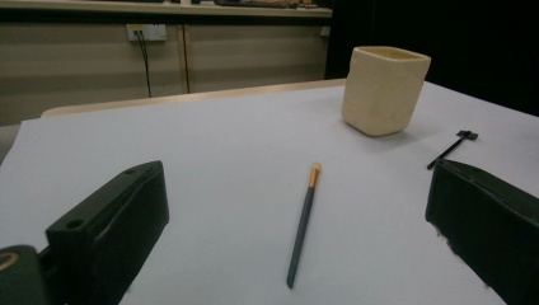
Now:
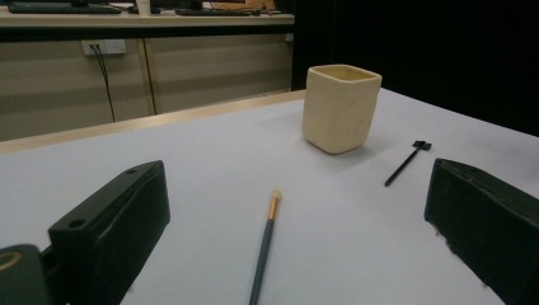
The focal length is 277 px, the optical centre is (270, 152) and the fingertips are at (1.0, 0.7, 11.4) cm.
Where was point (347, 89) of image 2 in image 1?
[394, 68]
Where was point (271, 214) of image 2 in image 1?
[311, 183]
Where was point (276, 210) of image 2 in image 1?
[316, 180]
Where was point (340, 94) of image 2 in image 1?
[386, 73]
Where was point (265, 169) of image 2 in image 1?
[303, 145]
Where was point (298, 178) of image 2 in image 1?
[337, 155]
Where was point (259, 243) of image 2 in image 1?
[300, 208]
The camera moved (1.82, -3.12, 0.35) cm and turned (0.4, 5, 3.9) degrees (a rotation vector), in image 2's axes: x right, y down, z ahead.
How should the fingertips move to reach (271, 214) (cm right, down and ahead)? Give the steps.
Same point in image 1: (311, 183)
Lens distortion: small
With the camera's turn undone = (311, 183) rotated by (-0.4, -5, -3.9) degrees = (289, 183)
Disparity in y = 183 − 214 = -31 px
Pixels from centre = 183 − 152 = 31 px
Depth = (focal length × move down − pixels from centre × move ahead) ÷ disparity = (277 × (-3.12) − 31 × 0.35) ÷ (-31) = (-864.24 − 10.85) ÷ (-31) = -875.09 ÷ (-31) = 28.2 cm
Right of the camera = (x − centre x) × depth ÷ focal length = (271 − 270) × 28.2 ÷ 277 = 0.1 cm
Down from the camera = (y − centre y) × depth ÷ focal length = (214 − 152) × 28.2 ÷ 277 = 6.3 cm
From the fingertips = (right, down, depth) − fingertips = (0.1, 6.3, 28.2) − (1.0, 0.7, 11.4) = (-0.9, 5.6, 16.8) cm
Is that point where the fingertips would close? no
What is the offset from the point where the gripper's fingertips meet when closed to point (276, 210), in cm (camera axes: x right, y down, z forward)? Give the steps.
Same point in image 1: (316, 180)
Lens distortion: small
With the camera's turn undone = (316, 180) rotated by (-0.4, -5, -3.9) degrees = (293, 179)
Disparity in y = 179 − 210 = -31 px
Pixels from centre = 179 − 152 = 27 px
Depth = (focal length × move down − pixels from centre × move ahead) ÷ disparity = (277 × (-3.12) − 27 × 0.35) ÷ (-31) = (-864.24 − 9.45) ÷ (-31) = -873.69 ÷ (-31) = 28.2 cm
Right of the camera = (x − centre x) × depth ÷ focal length = (276 − 270) × 28.2 ÷ 277 = 0.6 cm
Down from the camera = (y − centre y) × depth ÷ focal length = (210 − 152) × 28.2 ÷ 277 = 5.9 cm
From the fingertips = (right, down, depth) − fingertips = (0.6, 5.9, 28.2) − (1.0, 0.7, 11.4) = (-0.4, 5.2, 16.8) cm
Is that point where the fingertips would close? no
